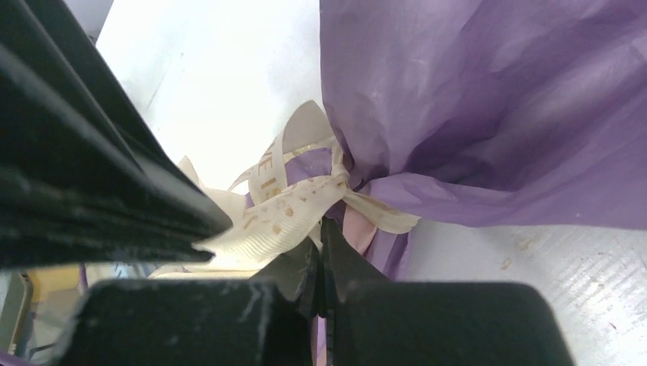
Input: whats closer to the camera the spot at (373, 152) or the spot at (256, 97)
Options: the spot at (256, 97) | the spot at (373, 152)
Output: the spot at (373, 152)
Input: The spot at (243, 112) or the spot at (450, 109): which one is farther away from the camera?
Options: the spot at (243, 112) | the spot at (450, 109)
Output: the spot at (243, 112)
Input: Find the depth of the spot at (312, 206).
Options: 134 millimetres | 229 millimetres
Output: 134 millimetres
